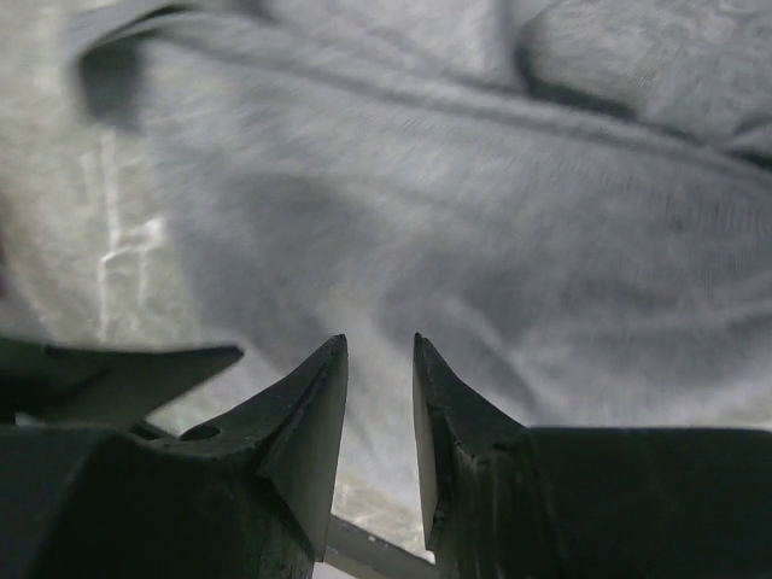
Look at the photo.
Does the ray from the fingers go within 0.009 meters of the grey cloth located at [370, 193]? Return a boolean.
false
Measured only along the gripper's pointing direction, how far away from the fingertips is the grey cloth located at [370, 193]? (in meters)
Around 0.051 meters forward.
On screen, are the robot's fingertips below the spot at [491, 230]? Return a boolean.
True.
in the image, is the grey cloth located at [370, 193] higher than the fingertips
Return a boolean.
True.
